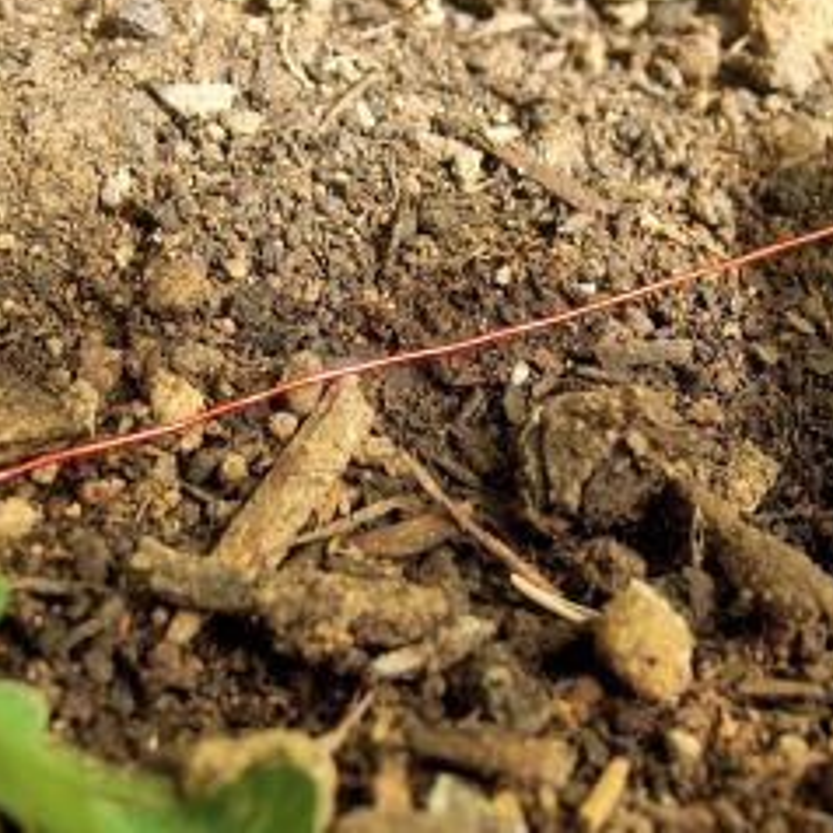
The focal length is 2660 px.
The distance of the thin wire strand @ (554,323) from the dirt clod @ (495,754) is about 7.5 centimeters.
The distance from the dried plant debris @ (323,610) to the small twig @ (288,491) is 2.4 centimeters.
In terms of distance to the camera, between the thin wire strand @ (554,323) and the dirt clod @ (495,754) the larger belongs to the thin wire strand.
